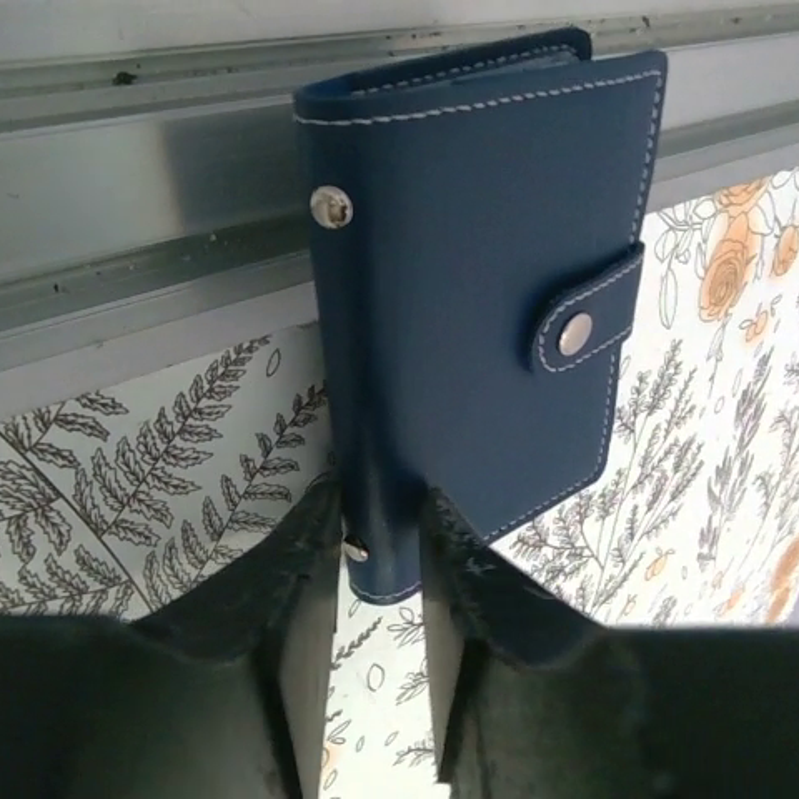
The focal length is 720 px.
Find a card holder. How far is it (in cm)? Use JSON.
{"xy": [478, 148], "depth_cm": 11.7}
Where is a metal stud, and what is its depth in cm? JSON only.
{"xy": [332, 207], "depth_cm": 11.0}
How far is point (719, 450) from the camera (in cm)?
27.6
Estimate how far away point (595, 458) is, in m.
0.179
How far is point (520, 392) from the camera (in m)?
0.150
